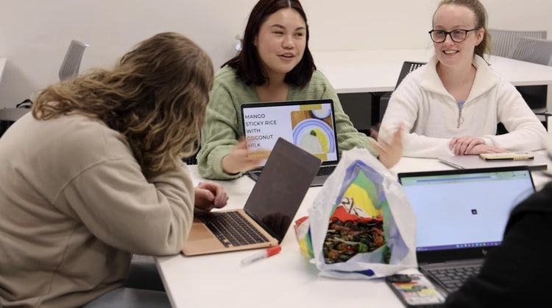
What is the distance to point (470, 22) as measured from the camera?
2.53 metres

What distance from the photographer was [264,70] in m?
2.45

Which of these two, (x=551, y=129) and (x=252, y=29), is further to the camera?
(x=252, y=29)

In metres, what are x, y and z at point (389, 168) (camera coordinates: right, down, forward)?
(0.37, 0.05, 2.17)

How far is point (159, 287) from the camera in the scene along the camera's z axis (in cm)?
183

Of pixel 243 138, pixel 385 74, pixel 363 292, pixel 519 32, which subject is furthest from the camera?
pixel 519 32

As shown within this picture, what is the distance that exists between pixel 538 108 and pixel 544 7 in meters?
2.15

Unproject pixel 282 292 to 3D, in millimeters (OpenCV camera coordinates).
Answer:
(14, 277, 1344)

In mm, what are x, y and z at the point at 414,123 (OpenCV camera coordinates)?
(539, -119, 2633)

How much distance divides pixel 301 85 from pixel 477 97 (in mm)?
681

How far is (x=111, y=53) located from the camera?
518cm

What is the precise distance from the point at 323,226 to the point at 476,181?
0.39 m

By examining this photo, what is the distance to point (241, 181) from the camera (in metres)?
2.18

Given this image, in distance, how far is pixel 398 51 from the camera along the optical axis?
5668mm

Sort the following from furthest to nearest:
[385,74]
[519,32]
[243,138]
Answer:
[519,32]
[385,74]
[243,138]

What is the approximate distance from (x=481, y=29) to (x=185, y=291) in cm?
174

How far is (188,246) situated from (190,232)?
0.35 feet

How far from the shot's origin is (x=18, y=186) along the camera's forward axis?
4.86ft

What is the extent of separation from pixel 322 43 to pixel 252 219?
398 centimetres

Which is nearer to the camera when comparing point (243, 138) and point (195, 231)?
point (195, 231)

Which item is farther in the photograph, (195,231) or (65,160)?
(195,231)

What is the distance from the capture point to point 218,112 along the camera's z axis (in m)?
2.33

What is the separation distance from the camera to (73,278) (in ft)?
5.03
